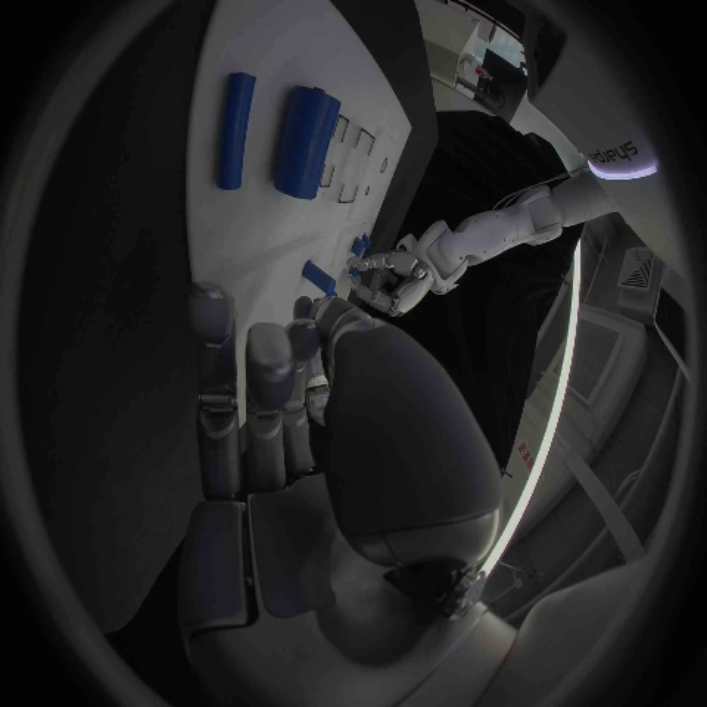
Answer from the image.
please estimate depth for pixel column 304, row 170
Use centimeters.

10.1 cm

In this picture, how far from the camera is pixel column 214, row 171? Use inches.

2.8 in

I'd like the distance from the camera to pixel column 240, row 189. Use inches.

3.7 in

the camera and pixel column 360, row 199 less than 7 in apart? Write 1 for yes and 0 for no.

0

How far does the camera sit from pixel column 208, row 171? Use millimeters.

68 mm

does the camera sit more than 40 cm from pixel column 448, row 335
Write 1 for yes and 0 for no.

1

